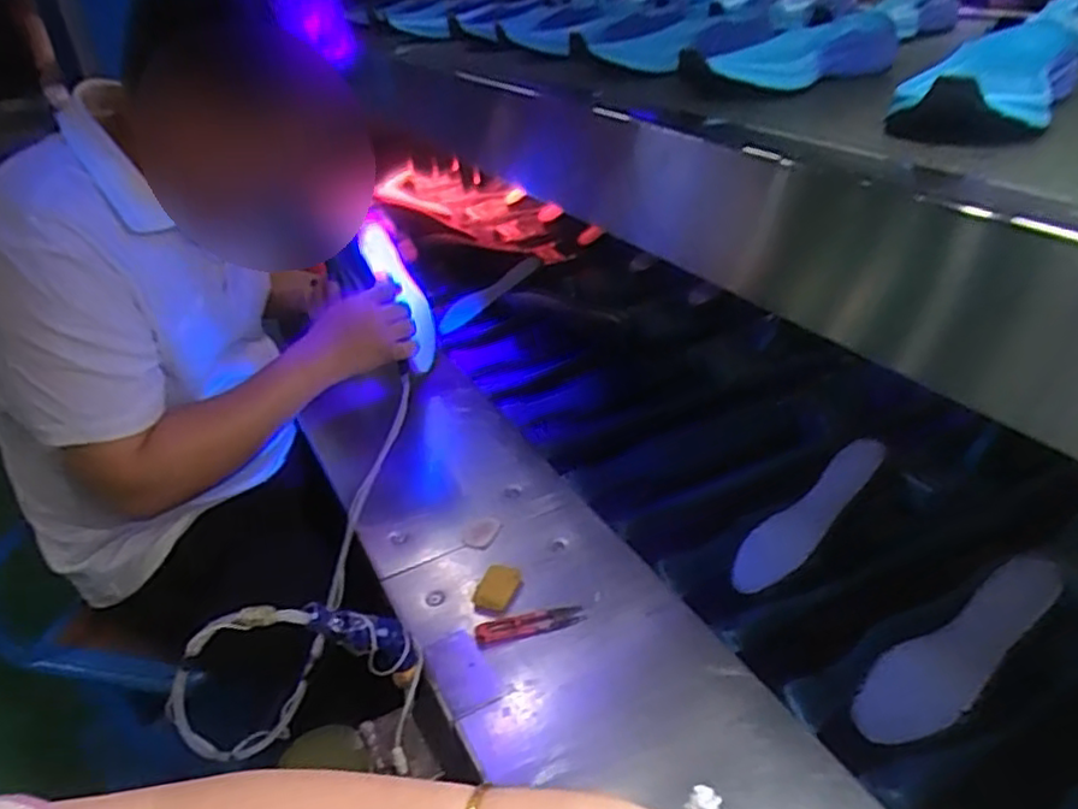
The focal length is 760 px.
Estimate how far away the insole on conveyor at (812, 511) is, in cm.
81.2
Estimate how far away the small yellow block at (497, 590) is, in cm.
73.3
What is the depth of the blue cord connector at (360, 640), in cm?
61.4
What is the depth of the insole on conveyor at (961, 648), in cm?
64.3
